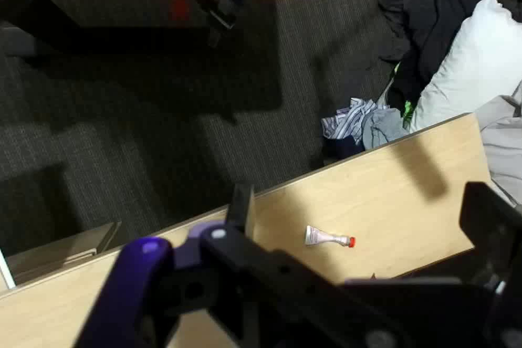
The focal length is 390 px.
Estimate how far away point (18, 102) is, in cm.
119.3
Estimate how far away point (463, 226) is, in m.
0.160
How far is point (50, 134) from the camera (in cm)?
122.7
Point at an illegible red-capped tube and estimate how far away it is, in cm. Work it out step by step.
Position in the image: (324, 237)
Opposite edges: (305, 234), (355, 244)
Size in pixels = √((355 − 305)² + (244 − 234)²) = 51 px
Actual size ≈ 8.3 cm
Depth = focal length × actual size ÷ size in pixels = 390 × 8.3 ÷ 51 = 63.5 cm
